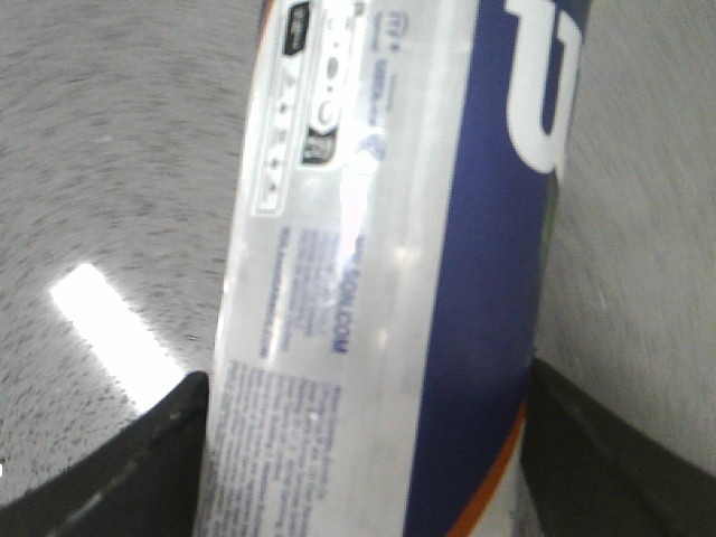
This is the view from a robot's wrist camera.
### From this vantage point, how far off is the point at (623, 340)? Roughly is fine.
10 inches

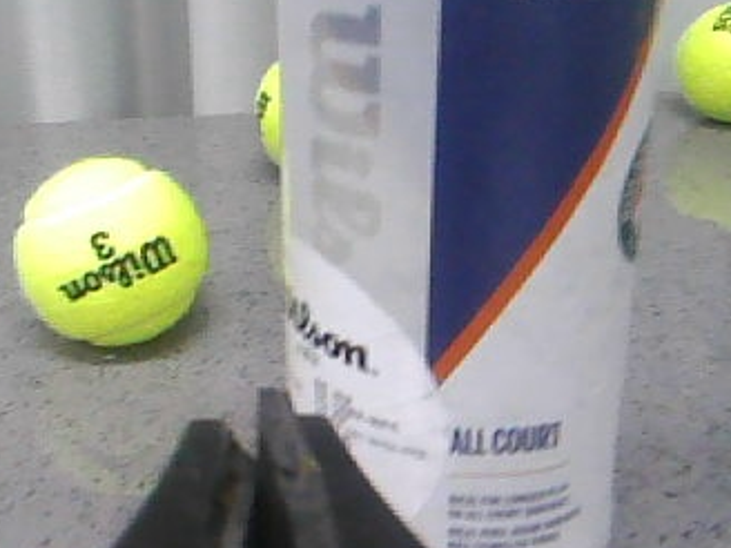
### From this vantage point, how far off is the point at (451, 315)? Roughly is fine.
8 inches

